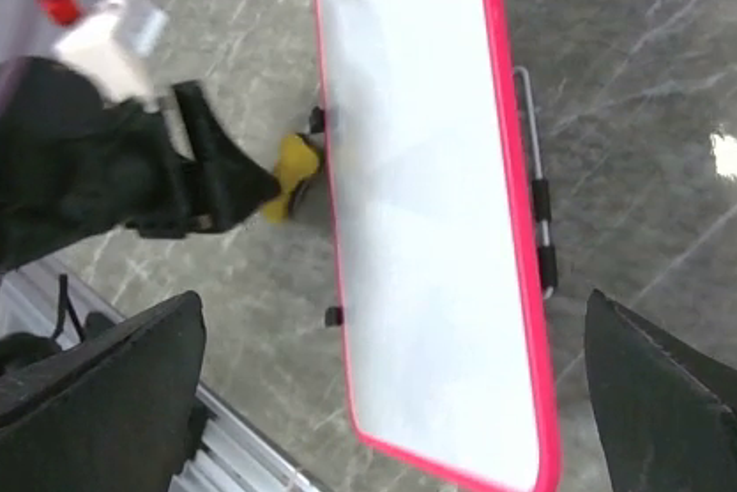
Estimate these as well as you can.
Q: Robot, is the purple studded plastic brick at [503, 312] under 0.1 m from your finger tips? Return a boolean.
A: I'd need a view that shows the purple studded plastic brick, and this one doesn't.
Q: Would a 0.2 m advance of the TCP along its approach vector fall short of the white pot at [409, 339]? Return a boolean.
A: No white pot in view, so I can't say.
